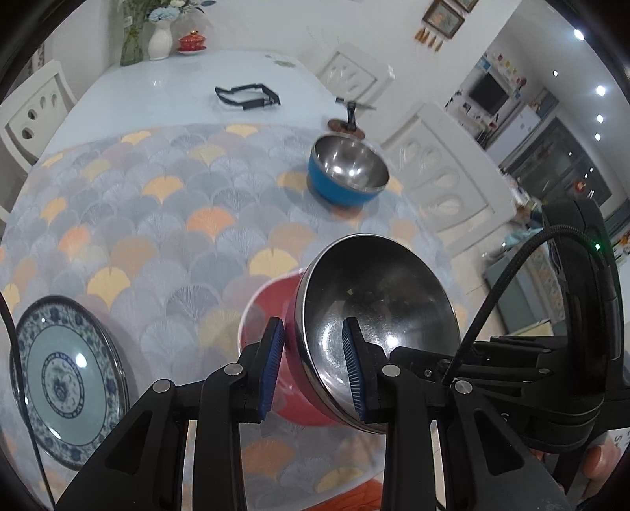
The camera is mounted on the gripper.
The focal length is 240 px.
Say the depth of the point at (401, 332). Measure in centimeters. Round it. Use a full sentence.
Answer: Relative to the camera, the point at (401, 332) sits at a depth of 17 centimeters.
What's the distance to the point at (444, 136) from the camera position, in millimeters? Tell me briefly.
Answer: The point at (444, 136) is at a depth of 434 millimeters.
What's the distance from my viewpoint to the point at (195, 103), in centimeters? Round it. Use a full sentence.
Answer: The point at (195, 103) lies at roughly 39 centimeters from the camera.
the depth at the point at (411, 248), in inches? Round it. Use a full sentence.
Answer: The point at (411, 248) appears at a camera distance of 14 inches.
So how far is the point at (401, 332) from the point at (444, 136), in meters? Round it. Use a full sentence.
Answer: The segment joining the point at (401, 332) and the point at (444, 136) has a length of 0.49 meters.
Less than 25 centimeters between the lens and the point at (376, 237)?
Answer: yep
